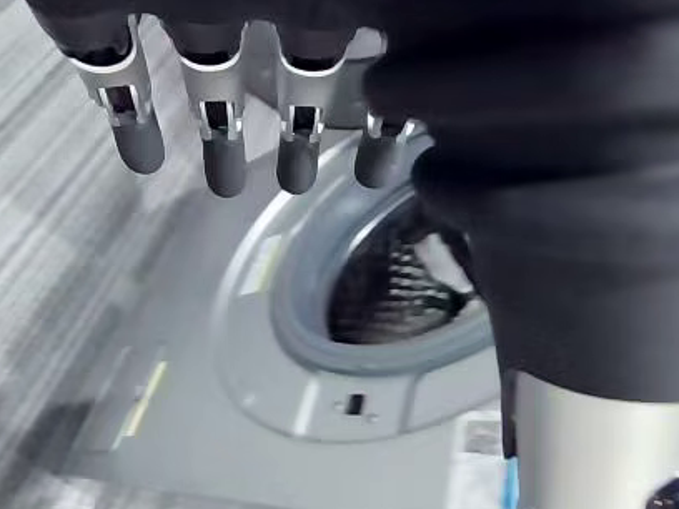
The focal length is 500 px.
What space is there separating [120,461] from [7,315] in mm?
214

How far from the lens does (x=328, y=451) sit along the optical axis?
37.3 cm

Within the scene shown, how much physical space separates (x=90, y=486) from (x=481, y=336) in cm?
51.1

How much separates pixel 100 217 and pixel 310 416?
1.435 ft

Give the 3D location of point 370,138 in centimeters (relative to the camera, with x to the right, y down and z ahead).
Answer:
(0.9, -3.3, 14.4)

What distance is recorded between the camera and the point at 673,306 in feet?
0.206

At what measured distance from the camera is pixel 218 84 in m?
0.143

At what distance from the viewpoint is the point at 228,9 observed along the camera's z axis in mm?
81

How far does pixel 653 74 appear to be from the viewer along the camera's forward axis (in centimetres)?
4.9

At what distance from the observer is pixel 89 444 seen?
59.3cm

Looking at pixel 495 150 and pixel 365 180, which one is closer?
pixel 495 150

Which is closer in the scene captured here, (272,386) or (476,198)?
(476,198)

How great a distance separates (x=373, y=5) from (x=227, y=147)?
11.5 cm

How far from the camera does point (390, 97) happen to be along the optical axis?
0.225 feet

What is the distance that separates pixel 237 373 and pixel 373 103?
0.476 meters

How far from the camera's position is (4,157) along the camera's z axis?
60.1cm

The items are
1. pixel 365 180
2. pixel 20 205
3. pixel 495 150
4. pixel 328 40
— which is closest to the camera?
pixel 495 150

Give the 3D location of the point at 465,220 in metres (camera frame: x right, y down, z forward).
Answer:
(0.017, -0.005, 0.069)

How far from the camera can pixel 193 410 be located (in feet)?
1.691

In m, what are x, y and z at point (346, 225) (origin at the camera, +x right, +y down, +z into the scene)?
(0.008, -0.035, 0.606)

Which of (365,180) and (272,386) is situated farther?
(272,386)

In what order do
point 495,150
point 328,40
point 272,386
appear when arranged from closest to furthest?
1. point 495,150
2. point 328,40
3. point 272,386

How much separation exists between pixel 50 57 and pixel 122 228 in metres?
0.249
